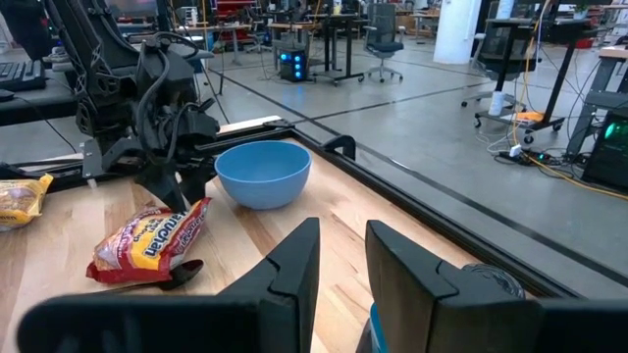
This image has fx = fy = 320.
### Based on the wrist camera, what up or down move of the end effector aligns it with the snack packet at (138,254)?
14.7 centimeters down

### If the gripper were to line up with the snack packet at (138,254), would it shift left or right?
left

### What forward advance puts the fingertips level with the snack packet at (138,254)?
20.4 centimeters

